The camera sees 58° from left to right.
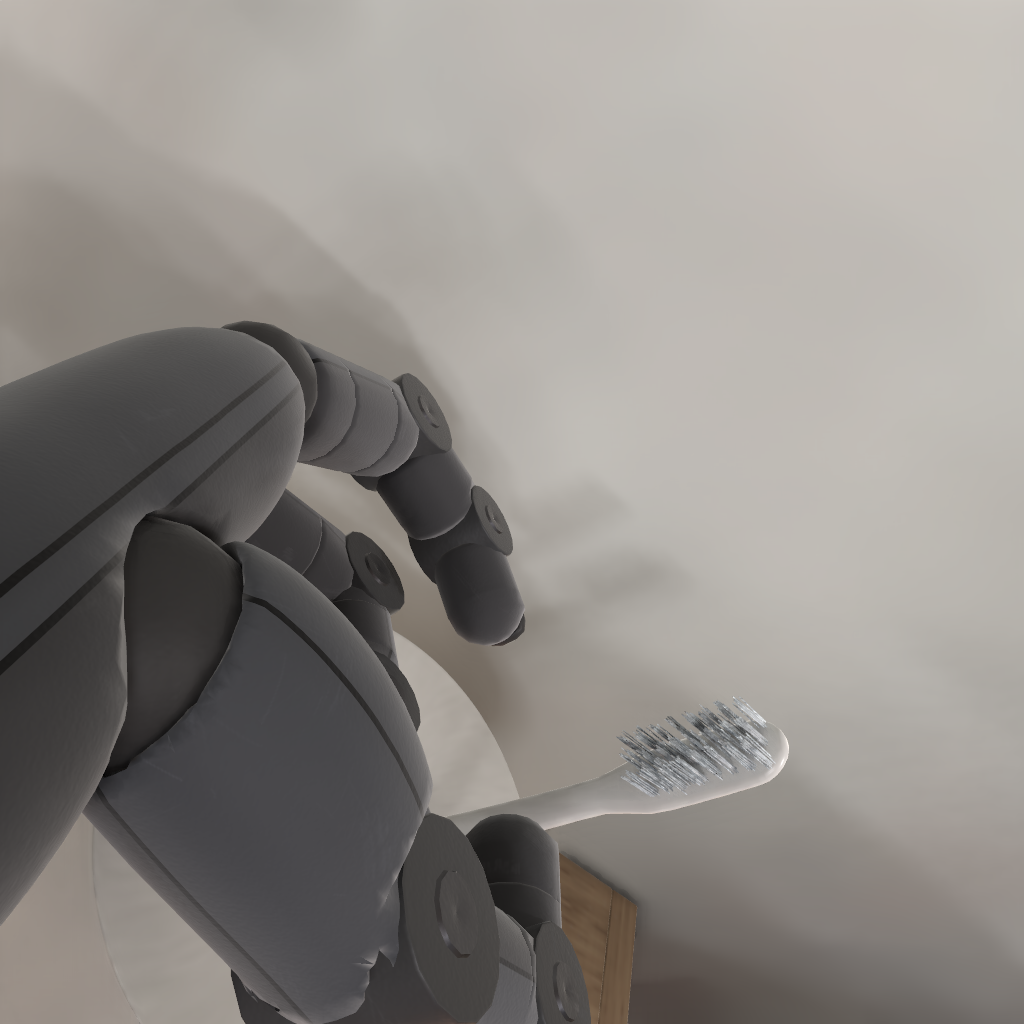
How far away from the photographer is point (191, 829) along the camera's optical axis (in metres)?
0.083

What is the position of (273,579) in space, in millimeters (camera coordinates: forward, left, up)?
(90, 23, -7)

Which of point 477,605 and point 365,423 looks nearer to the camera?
point 365,423

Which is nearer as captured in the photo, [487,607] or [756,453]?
[487,607]

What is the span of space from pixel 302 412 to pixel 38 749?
0.065 metres

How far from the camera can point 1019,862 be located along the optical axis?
33.3 cm

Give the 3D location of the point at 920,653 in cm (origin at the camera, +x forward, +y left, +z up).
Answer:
(27.5, -12.1, -4.2)

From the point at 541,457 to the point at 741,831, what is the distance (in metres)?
0.186

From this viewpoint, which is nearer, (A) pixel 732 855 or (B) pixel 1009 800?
(B) pixel 1009 800

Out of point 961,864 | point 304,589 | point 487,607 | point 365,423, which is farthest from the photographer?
point 961,864

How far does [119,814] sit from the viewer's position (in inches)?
3.28

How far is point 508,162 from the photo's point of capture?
0.662 feet

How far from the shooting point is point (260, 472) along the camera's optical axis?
109 mm

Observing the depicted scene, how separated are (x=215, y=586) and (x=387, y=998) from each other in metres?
0.047

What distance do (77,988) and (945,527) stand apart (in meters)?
0.222

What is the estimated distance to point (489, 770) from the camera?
0.240 meters

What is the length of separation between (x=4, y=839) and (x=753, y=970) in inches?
16.96

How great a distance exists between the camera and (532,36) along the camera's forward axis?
7.26 inches

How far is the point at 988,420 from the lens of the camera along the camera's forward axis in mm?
221

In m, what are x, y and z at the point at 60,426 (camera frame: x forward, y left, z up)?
(0.085, 0.041, 0.008)

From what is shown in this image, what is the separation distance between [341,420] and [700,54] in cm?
10.4

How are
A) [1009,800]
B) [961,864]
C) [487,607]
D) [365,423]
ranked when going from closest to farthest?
1. [365,423]
2. [487,607]
3. [1009,800]
4. [961,864]

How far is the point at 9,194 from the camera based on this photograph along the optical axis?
0.230 m
